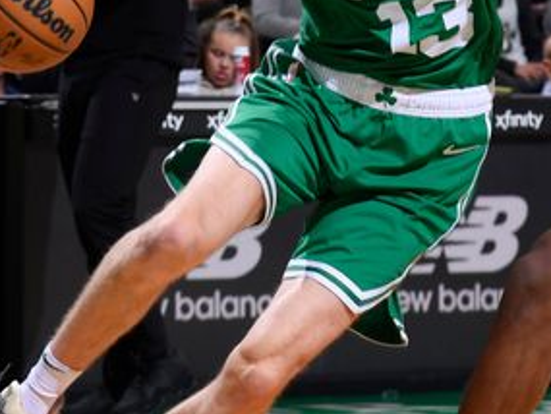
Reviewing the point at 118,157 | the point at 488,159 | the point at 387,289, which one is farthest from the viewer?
the point at 488,159

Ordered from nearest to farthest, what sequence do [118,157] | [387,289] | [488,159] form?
[387,289] < [118,157] < [488,159]

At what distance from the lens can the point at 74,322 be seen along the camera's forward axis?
15.2ft

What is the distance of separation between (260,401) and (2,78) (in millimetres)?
5311

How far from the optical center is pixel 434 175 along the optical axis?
15.5 ft

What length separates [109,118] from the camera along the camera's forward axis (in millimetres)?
7559

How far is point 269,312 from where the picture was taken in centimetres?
445

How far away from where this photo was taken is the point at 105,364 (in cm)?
824

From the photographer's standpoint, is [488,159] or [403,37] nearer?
[403,37]

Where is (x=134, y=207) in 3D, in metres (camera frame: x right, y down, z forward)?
(-0.49, 0.00, 7.74)

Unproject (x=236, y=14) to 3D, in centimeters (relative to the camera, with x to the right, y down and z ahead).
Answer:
(-16, -81, 929)

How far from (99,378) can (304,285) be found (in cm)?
397

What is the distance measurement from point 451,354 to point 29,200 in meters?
1.99

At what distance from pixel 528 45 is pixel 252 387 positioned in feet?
24.3

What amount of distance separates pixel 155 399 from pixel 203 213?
3.54 m

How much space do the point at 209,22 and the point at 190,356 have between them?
1573 millimetres

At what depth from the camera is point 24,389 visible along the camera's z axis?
4.75 metres

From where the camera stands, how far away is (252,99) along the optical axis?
15.7 feet

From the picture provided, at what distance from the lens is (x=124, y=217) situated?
7663 mm

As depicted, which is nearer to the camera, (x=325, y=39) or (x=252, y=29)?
(x=325, y=39)

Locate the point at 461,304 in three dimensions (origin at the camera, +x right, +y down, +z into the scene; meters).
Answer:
(0.78, 0.41, 9.23)

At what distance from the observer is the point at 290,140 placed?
464cm
